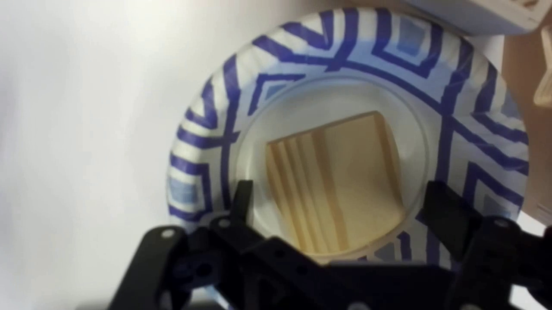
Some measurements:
would the striped wooden slab be more than 40 millimeters across
Options: No | Yes
Yes
Of the striped wooden slab and the blue-and-white bowl, which one is farther from the camera?
Options: the blue-and-white bowl | the striped wooden slab
the striped wooden slab
Any idea how far the striped wooden slab at (336, 180) is from the blue-and-white bowl at (474, 146)?
Options: 40 millimeters | 60 millimeters | 27 millimeters
60 millimeters
